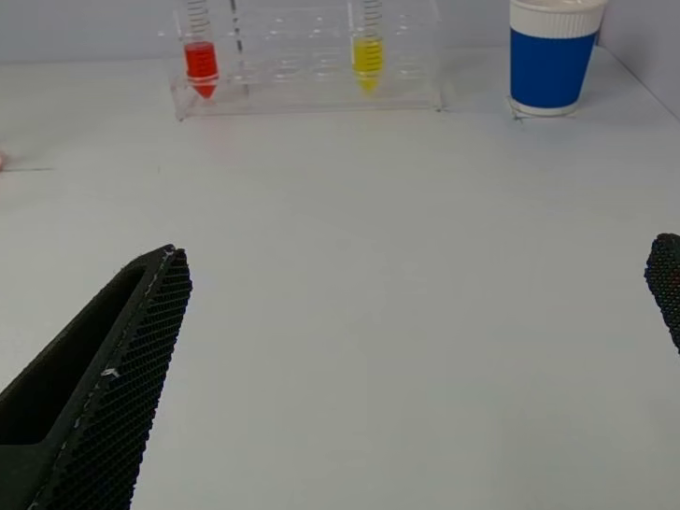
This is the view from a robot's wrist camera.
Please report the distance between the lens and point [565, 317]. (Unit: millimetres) ~313 millimeters
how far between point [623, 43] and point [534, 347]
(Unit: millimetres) ~453 millimeters
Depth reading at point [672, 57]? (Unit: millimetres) ~507 millimeters
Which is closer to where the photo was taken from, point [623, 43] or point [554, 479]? point [554, 479]
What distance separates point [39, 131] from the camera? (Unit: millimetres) ~555 millimeters
